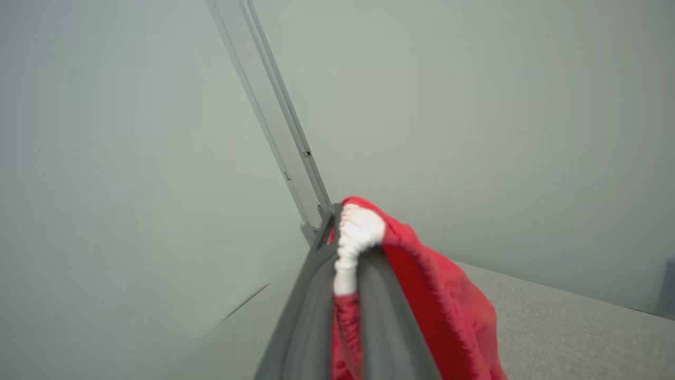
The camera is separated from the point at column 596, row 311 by 268 mm.
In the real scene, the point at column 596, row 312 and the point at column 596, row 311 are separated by 2 mm, point to point.
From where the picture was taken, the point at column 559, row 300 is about 295 mm away.
